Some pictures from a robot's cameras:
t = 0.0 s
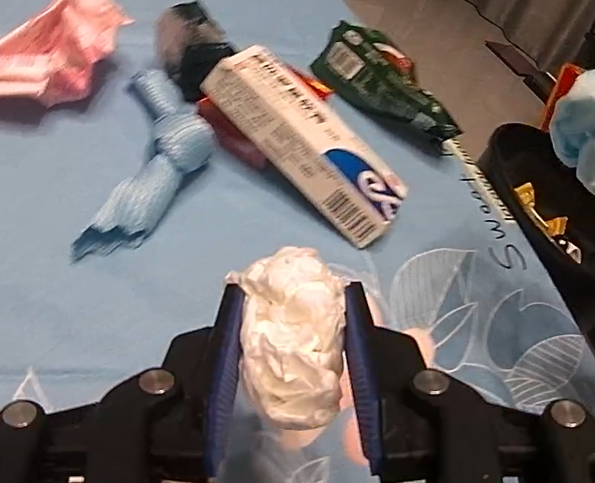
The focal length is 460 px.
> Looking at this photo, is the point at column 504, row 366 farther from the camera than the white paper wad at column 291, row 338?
Yes.
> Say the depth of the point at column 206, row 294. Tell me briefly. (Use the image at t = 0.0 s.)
Depth: 21.7 cm.
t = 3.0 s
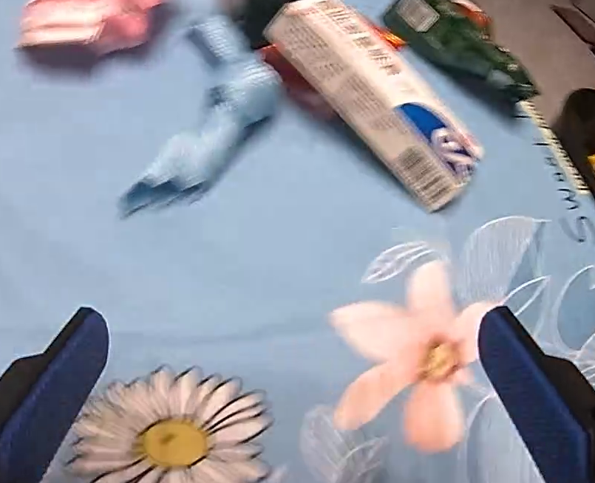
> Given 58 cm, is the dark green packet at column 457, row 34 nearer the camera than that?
Yes.
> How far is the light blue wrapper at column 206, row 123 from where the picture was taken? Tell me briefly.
I'd say 21.5 cm.
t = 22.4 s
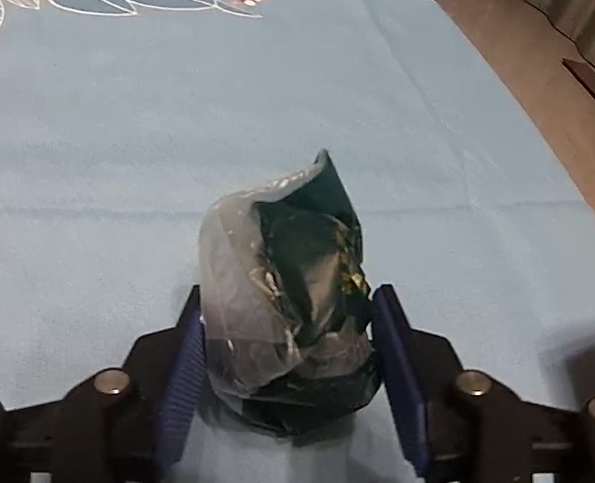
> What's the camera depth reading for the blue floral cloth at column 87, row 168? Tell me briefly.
Approximately 16.4 cm.
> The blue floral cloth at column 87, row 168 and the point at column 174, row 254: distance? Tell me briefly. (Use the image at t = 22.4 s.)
About 5.1 cm apart.
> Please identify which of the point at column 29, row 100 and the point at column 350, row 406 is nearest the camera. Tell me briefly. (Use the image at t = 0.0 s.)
the point at column 350, row 406
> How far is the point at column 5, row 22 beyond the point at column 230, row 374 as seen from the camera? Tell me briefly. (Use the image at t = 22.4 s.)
8.7 cm behind.
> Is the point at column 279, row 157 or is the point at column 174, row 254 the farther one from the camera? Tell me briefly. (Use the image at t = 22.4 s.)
The farther one is the point at column 279, row 157.
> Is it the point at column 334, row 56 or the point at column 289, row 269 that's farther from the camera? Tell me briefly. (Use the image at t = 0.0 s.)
That would be the point at column 334, row 56.
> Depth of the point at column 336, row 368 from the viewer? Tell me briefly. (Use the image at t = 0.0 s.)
Maybe 10.6 cm.
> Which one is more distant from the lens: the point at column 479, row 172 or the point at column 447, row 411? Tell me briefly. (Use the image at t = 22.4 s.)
I think the point at column 479, row 172.
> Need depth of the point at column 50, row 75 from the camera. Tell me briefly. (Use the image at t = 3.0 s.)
Somewhere near 22.4 cm.
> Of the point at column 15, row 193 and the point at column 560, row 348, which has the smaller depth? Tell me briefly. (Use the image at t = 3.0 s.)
The point at column 15, row 193, I think.
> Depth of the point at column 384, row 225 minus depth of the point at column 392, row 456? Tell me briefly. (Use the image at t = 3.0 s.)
5.9 cm behind.
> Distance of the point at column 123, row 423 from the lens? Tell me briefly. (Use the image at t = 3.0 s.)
15.2 cm.
